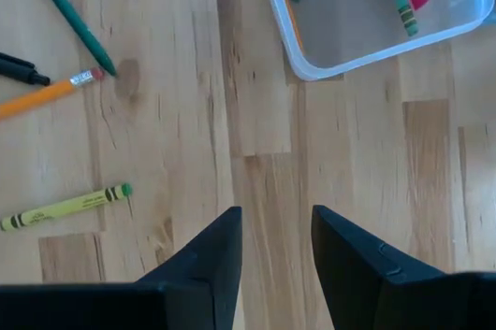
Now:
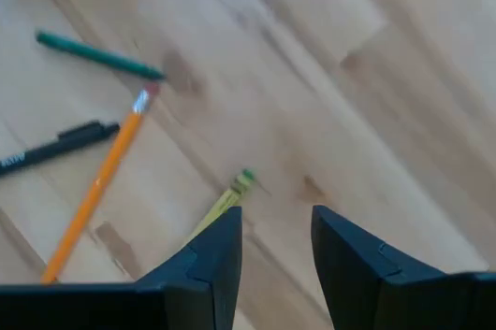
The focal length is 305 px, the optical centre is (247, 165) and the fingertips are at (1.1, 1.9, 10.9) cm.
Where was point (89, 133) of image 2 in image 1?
[17, 68]
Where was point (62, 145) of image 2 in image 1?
out of view
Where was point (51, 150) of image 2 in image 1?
out of view
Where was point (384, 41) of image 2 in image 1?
[281, 163]
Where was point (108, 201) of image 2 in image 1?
out of view
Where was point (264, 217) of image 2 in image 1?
[116, 229]
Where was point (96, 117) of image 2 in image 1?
[34, 62]
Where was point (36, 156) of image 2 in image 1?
out of view
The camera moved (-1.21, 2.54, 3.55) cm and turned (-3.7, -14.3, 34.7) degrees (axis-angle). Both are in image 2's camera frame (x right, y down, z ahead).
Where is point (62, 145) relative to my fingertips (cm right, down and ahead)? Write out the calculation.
In image 1: out of view, so can't triangulate
Estimated depth ≈ 19.0 cm
Right of the camera ≈ -11.7 cm
Down from the camera ≈ -1.3 cm
Offset = (right, down, depth) - fingertips = (-11.7, -1.3, 19.0) - (1.1, 1.9, 10.9) = (-12.8, -3.2, 8.1) cm
Between the fingers? no
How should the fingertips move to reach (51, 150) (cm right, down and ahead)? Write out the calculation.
In image 1: out of view, so can't triangulate
Estimated depth ≈ 19.1 cm
Right of the camera ≈ -12.5 cm
Down from the camera ≈ -0.9 cm
Offset = (right, down, depth) - fingertips = (-12.5, -0.9, 19.1) - (1.1, 1.9, 10.9) = (-13.6, -2.8, 8.2) cm
Between the fingers? no
